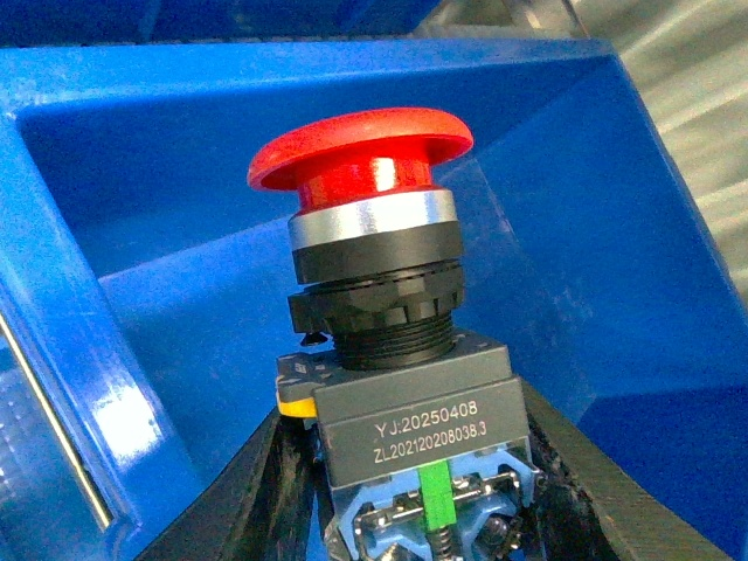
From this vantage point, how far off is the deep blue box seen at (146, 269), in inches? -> 11.3 inches
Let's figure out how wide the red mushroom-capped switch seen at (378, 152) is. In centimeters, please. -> 1.4 centimeters
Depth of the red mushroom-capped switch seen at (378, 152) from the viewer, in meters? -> 0.077 meters
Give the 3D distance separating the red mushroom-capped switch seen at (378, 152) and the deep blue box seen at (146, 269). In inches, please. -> 10.0 inches
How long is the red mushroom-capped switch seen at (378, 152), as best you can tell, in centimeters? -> 4.0 centimeters
